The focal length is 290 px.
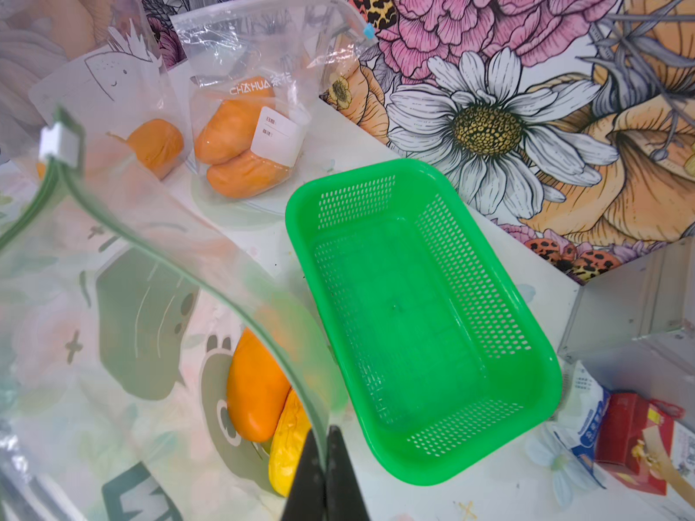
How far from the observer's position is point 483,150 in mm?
515

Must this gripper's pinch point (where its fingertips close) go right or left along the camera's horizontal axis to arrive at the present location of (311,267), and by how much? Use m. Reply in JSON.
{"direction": "left", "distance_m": 0.039}

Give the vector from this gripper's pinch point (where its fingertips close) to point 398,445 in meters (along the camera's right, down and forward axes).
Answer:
(0.069, 0.160, 0.267)

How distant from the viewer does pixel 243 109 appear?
410 mm

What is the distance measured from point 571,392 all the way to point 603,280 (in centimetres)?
18.7

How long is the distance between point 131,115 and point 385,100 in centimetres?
41.1

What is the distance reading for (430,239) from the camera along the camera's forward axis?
1.658ft

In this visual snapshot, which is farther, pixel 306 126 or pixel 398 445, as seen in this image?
pixel 306 126

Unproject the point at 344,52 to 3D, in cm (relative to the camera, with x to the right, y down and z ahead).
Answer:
(-0.7, -26.1, 40.5)

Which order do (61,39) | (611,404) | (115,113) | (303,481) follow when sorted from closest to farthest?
1. (303,481)
2. (61,39)
3. (115,113)
4. (611,404)

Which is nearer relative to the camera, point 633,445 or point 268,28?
point 268,28

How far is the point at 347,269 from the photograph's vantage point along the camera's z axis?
473 mm

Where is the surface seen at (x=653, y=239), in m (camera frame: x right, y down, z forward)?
(0.442, -0.028, 0.466)

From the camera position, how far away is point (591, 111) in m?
0.41

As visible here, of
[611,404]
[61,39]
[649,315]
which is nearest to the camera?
[61,39]

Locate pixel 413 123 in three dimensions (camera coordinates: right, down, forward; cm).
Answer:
(11.6, -23.0, 54.9)

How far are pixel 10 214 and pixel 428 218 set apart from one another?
647mm

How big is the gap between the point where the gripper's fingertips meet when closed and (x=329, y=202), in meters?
0.38

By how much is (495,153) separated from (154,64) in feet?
1.72

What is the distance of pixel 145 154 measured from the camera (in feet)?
1.37

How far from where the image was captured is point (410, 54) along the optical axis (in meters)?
0.48

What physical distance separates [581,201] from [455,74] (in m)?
0.27

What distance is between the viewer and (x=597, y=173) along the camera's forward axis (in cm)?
44.9

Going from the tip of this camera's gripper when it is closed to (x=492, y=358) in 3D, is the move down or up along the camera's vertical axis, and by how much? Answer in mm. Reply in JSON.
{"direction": "down", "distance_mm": 80}

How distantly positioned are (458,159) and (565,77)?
17.1cm

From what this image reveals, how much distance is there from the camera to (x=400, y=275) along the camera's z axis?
0.49m

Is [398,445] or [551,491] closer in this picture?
[398,445]
